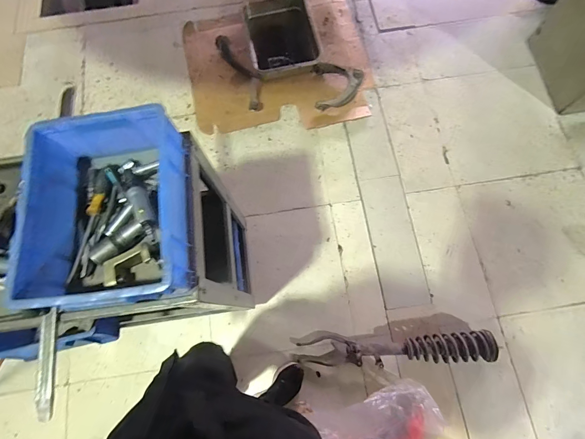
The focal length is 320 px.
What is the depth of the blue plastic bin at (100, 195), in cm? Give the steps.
Opposite edges: (100, 112), (100, 307)
Physical span ≈ 36.6 cm
Apparent span = 307 - 112 = 195 px
Distance = focal length × physical span / apparent span = 320 × 36.6 / 195 = 60.1 cm
